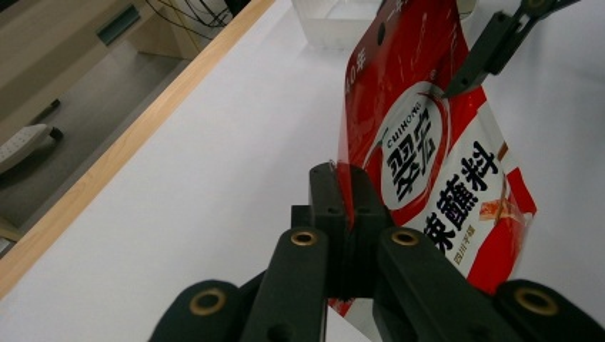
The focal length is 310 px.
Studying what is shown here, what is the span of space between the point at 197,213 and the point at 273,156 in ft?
0.339

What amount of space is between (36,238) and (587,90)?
0.653 metres

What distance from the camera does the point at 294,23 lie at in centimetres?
50.6

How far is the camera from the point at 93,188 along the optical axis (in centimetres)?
42.6

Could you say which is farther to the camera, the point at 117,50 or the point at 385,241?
the point at 117,50

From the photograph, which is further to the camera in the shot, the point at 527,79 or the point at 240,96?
the point at 240,96

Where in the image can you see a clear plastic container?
(336, 22)

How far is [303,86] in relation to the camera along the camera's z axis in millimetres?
410

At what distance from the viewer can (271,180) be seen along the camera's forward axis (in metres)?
0.334

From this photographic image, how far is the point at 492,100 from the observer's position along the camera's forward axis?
0.321m

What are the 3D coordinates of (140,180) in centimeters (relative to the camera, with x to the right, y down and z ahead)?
(-20.3, 1.1, 38.5)

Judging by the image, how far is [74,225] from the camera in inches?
14.50

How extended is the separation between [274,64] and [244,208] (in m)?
0.237

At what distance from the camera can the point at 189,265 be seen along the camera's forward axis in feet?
0.985

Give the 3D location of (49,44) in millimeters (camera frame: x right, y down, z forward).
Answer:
(-921, -459, 1115)

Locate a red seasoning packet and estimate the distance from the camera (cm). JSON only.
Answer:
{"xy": [428, 156], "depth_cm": 16.0}

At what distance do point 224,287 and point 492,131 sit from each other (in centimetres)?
17.7

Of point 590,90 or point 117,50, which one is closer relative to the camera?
point 590,90

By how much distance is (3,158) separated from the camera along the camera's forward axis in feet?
4.572
